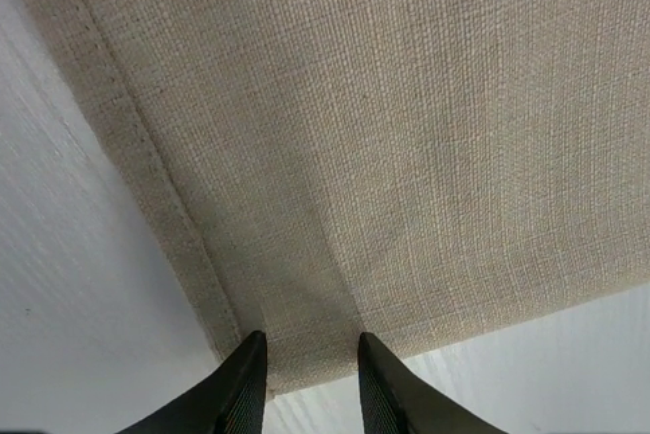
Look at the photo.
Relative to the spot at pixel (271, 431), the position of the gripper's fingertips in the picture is higher.
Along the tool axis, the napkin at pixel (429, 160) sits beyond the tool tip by 0.024 m.
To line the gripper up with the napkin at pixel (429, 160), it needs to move 0.030 m right.
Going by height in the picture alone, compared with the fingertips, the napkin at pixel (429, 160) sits higher.
